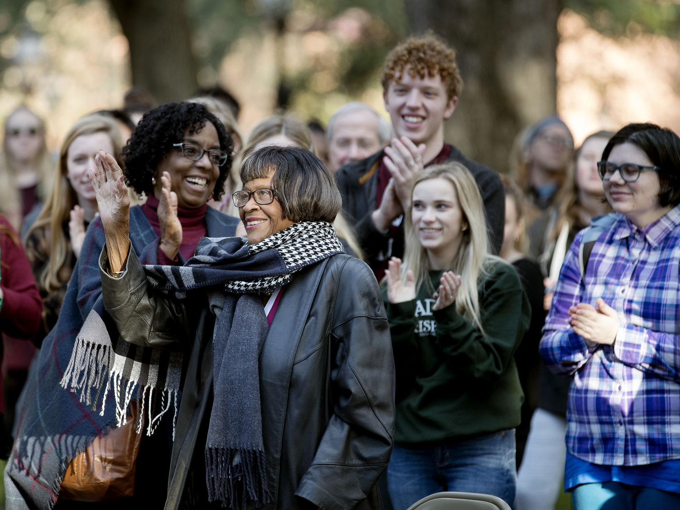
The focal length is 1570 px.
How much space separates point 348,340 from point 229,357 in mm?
425

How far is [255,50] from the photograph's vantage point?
40062 millimetres

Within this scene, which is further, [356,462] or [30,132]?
[30,132]

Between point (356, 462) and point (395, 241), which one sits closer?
point (356, 462)

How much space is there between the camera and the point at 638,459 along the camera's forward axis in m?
6.29

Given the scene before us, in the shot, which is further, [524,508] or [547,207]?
[547,207]

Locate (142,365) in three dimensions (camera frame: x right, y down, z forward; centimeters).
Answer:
(-76, 42, 602)

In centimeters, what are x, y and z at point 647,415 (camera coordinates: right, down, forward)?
(124, 65, 633)

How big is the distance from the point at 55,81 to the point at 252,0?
11095mm

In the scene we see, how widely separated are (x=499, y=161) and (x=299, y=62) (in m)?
21.9

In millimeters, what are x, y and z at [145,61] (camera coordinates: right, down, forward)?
(-2830, -2821, 22874)

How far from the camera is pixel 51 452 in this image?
20.5ft

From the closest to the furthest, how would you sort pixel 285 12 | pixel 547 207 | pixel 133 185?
1. pixel 133 185
2. pixel 547 207
3. pixel 285 12

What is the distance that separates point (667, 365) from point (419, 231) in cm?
198

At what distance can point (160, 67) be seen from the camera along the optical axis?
22.7m

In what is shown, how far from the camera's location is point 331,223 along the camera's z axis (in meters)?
6.12

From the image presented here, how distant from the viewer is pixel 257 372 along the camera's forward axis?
5324 millimetres

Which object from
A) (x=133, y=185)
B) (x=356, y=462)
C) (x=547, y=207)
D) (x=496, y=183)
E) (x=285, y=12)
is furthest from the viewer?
(x=285, y=12)

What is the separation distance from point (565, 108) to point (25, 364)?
2865 cm

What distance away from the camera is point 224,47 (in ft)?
120

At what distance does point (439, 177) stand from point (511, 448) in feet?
4.65

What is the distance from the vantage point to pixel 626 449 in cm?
635

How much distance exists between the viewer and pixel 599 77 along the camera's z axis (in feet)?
116
